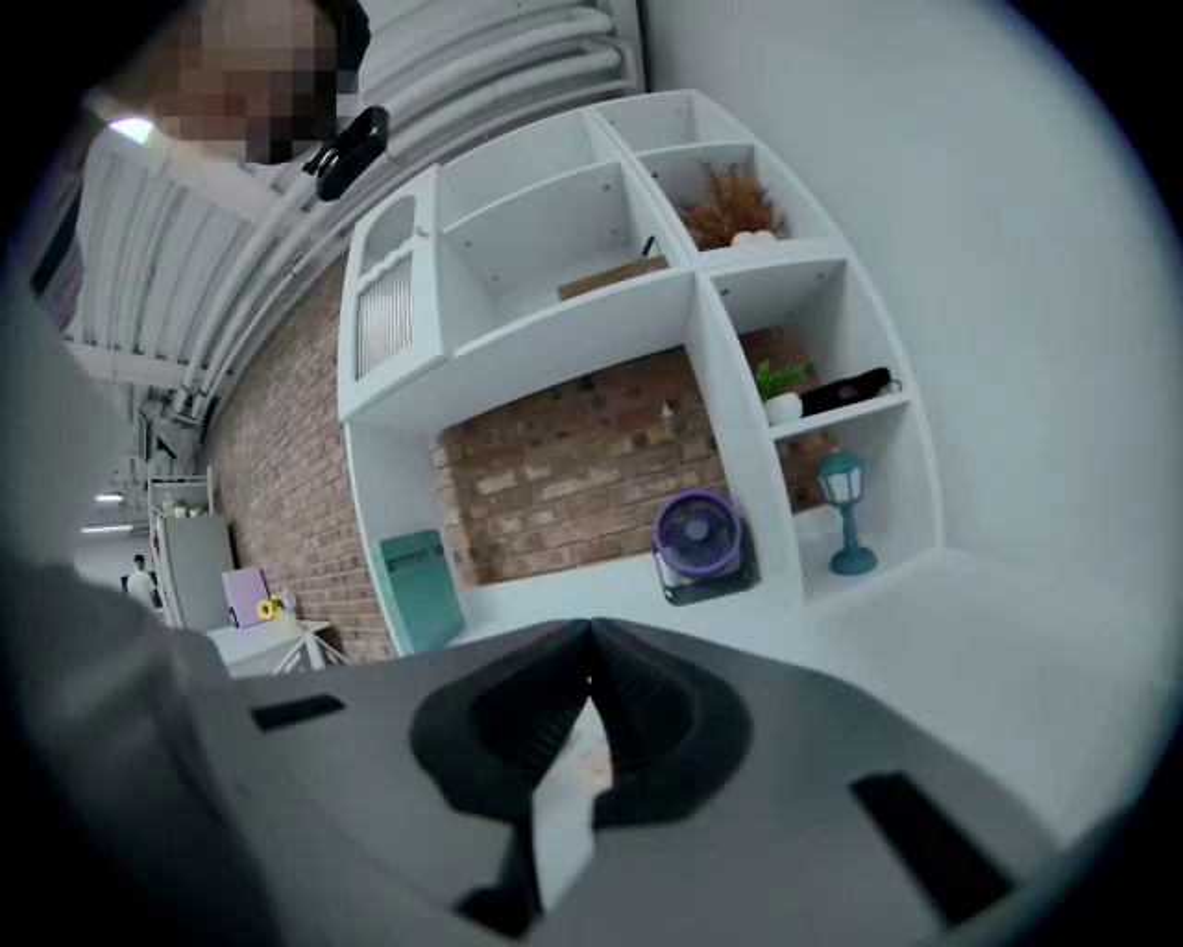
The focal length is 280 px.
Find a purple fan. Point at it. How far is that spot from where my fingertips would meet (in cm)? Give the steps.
Where the fingertips would meet: at (575, 609), depth: about 10.7 cm
Purple fan: at (699, 531), depth: about 45.8 cm
Ahead = object depth - fingertip depth = 45.8 - 10.7 = 35.1 cm
Right of the fingertips: about 19.1 cm
Down from the fingertips: about 4.0 cm
Straight-line distance = sqrt(ahead^2 + right^2 + down^2) = sqrt(35.1^2 + 19.1^2 + 4.0^2) = 40.2 cm
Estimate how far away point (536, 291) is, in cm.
63.3
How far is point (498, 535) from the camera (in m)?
0.726
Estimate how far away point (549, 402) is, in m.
0.701
